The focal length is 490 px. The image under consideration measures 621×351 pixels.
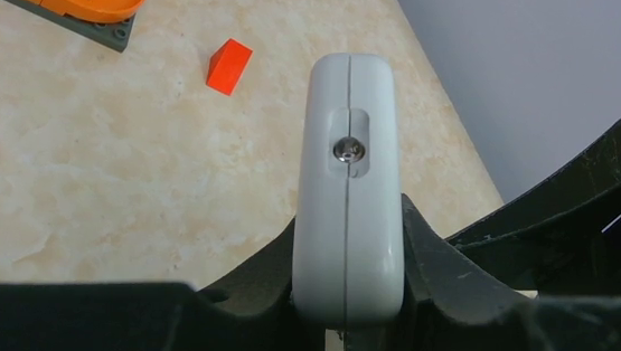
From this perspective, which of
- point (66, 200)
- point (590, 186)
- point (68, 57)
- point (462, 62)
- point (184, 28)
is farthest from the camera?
point (462, 62)

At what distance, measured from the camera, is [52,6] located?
14.22 inches

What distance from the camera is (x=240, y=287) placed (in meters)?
0.083

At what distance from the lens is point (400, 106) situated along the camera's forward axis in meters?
0.668

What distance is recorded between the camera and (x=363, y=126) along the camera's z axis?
0.087 metres

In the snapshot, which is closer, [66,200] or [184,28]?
[66,200]

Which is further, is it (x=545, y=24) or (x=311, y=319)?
(x=545, y=24)

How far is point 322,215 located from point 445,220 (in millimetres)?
581

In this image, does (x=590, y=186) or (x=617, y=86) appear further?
(x=617, y=86)

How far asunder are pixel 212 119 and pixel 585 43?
575 mm

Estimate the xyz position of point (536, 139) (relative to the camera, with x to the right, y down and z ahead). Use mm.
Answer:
(371, -59, 758)

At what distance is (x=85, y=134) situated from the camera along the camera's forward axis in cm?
35.8

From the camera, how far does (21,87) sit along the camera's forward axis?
0.342 meters

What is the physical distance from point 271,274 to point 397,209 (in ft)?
0.086

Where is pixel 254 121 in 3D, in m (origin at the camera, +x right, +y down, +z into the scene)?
(-0.053, -0.053, 0.472)

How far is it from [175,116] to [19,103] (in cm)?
11.1

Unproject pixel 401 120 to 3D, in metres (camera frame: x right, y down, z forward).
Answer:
(0.125, -0.076, 0.656)

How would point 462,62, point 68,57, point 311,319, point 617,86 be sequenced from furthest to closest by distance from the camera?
point 462,62, point 617,86, point 68,57, point 311,319

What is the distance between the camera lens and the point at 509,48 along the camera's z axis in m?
0.753

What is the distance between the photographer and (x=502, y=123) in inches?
31.03

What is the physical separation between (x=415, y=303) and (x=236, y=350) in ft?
0.128

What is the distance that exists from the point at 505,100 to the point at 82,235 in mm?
670

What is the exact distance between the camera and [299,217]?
8.3 centimetres
